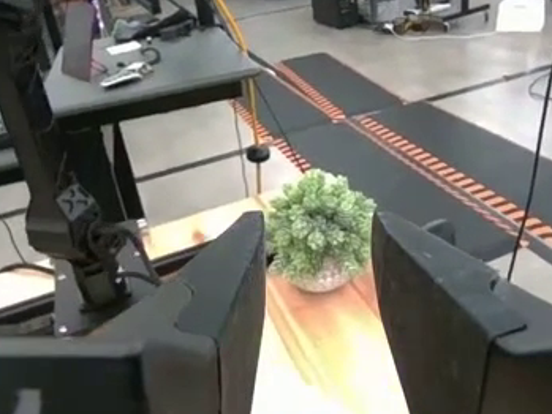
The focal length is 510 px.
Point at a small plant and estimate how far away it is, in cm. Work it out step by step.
Pixel: (315, 229)
Edges: (311, 169), (332, 269)
Size in pixels = sqrt((332 - 311)^2 + (269 - 169)^2) = 102 px
True size ≈ 12.4 cm
Distance from the camera = focal length * true size / size in pixels = 510 * 12.4 / 102 = 62.0 cm
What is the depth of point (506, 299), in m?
0.067
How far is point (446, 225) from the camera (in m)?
0.673
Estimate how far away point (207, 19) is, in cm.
140.7
